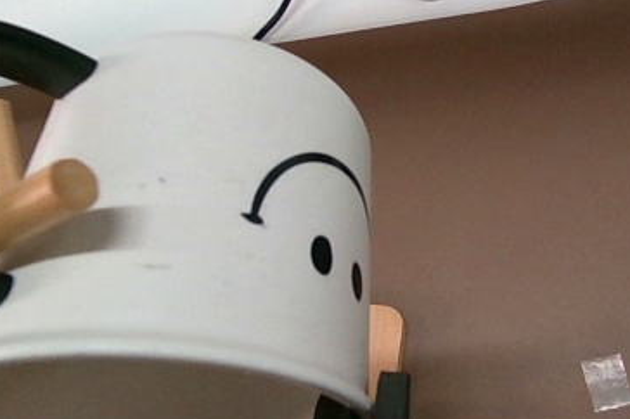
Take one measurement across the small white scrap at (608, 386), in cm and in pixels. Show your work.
Physical size ≈ 2.8 cm
Opposite edges: (600, 359), (615, 407)
Size in pixels = √((615 - 600)² + (407 - 359)²) = 50 px
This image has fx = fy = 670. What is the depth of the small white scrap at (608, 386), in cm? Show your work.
Distance from the camera = focal length · physical size / size in pixels = 670 · 2.8 / 50 = 37.5 cm
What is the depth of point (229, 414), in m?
0.181
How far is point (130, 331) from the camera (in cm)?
11.3
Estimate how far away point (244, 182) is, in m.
0.139
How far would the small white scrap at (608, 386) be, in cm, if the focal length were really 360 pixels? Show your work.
Distance from the camera = focal length · physical size / size in pixels = 360 · 2.8 / 50 = 20.2 cm
